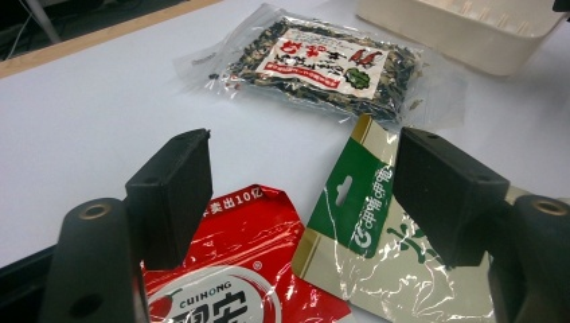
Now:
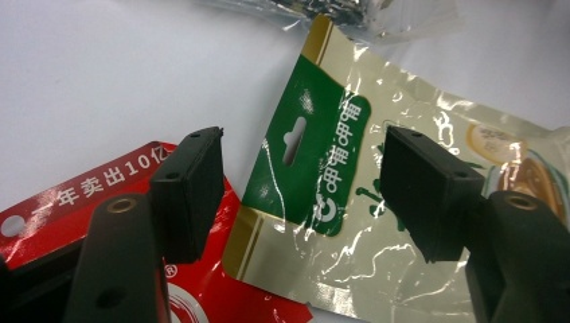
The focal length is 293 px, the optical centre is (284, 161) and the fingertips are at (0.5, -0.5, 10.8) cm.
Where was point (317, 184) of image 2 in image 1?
[358, 220]
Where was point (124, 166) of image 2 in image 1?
[235, 197]
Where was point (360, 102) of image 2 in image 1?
[391, 170]
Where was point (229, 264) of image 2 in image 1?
[295, 266]
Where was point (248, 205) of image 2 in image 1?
[311, 227]
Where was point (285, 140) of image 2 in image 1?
[338, 189]
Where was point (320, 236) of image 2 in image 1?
[359, 256]
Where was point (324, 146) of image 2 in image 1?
[364, 195]
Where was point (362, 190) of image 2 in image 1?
[391, 230]
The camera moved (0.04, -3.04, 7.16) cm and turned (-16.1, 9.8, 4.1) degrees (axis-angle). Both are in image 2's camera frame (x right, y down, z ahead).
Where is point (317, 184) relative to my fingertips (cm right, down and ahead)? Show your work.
Match in image 1: (358, 220)
Lens distortion: small
Without the rotation = (358, 220) rotated by (16.1, -9.8, -4.1) degrees = (306, 133)
Parallax in y = 133 - 184 = -51 px
Pixels from centre = 133 - 161 = -28 px
Depth = (focal length · move down - pixels from centre · move ahead) / parallax = (293 · (-3.04) - (-28) · 7.16) / (-51) = (-890.72 - (-200.48)) / (-51) = -690.24 / (-51) = 13.5 cm
Right of the camera = (x - centre x) · depth / focal length = (317 - 284) · 13.5 / 293 = 1.5 cm
Down from the camera = (y - centre y) · depth / focal length = (184 - 161) · 13.5 / 293 = 1.1 cm
Offset = (right, down, depth) - fingertips = (1.5, 1.1, 13.5) - (0.5, -0.5, 10.8) = (1.0, 1.6, 2.7) cm
If I closed now, would that point be between the fingertips? no
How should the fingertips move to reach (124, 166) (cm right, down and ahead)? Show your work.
Match in image 1: (235, 197)
Lens distortion: small
Without the rotation = (235, 197) rotated by (16.1, -9.8, -4.1) degrees = (181, 119)
Parallax in x = 181 - 124 = 57 px
Pixels from centre = 181 - 284 = -103 px
Depth = (focal length · move right - pixels from centre · move ahead) / parallax = (293 · 0.04 - (-103) · 7.16) / 57 = (11.72 - (-737.48)) / 57 = 749.2 / 57 = 13.1 cm
Right of the camera = (x - centre x) · depth / focal length = (124 - 284) · 13.1 / 293 = -7.2 cm
Down from the camera = (y - centre y) · depth / focal length = (166 - 161) · 13.1 / 293 = 0.2 cm
Offset = (right, down, depth) - fingertips = (-7.2, 0.2, 13.1) - (0.5, -0.5, 10.8) = (-7.7, 0.7, 2.3) cm
If I closed now, would that point be between the fingertips? no
